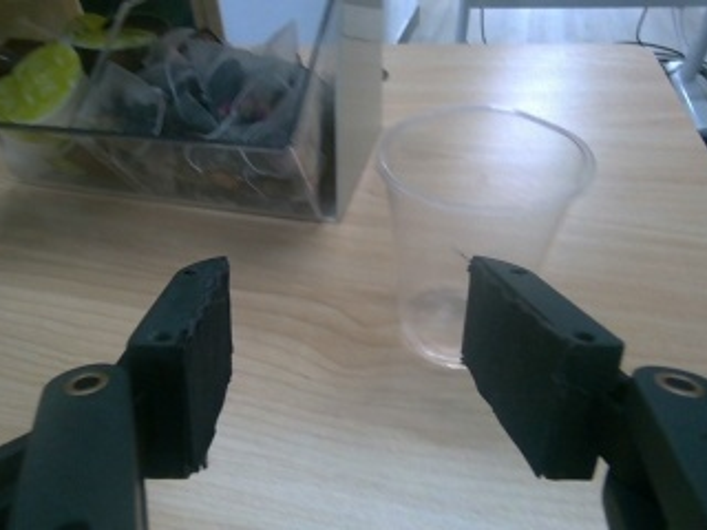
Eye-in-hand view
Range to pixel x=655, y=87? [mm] 403mm
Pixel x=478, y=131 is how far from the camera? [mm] 196mm
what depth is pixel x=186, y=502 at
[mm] 176mm
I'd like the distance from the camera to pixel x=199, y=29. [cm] 30.2cm
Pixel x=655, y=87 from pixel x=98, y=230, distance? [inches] 17.1in
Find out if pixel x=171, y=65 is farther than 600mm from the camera no
